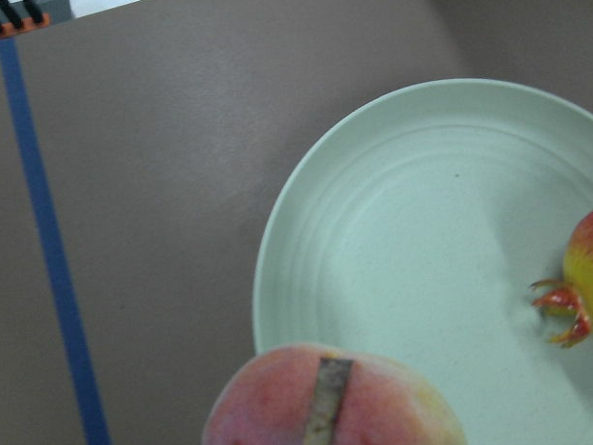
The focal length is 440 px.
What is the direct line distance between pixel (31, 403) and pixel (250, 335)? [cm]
around 10.7 cm
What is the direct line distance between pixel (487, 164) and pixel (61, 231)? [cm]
around 23.7 cm
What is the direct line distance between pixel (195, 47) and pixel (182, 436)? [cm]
around 21.6 cm
